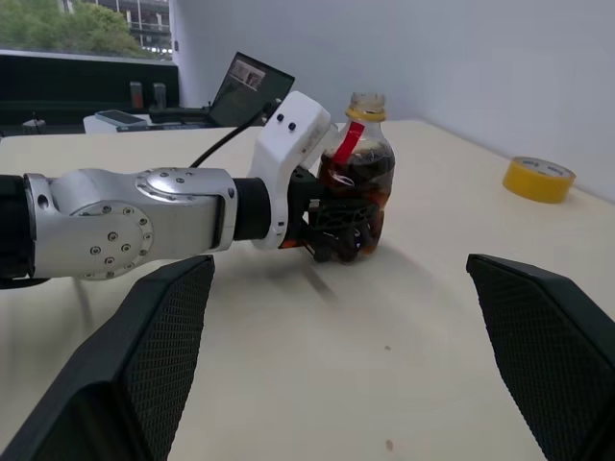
If I drew a straight line from the bottle at (356, 182) to point (87, 277), how long would it be in millimetres? Roughly is fine. Leave out the unit.
204
how far behind point (596, 353), depth-wise, is point (529, 199) in millimetres? Roughly is fine. Leave out the unit.
466
Between point (417, 301) and point (581, 437), what's the distance in millimetres? Roughly is fine. Leave out the unit.
262
whats closer to the camera the bottle at (356, 182) or point (581, 437)
point (581, 437)
Looking at this photo, what's the depth of point (183, 177) in millimetres? Roughly is fine. Leave out the unit.
248
What depth does the camera see point (87, 277) at in millimetres? Roughly is fine. Leave out the unit.
231
Which of these is closer to the viewer: point (469, 132) or point (417, 301)?
point (417, 301)
Please estimate how far point (183, 177) lies from point (596, 353). Answer in millimetres. Roughly is fine. Leave out the unit.
233
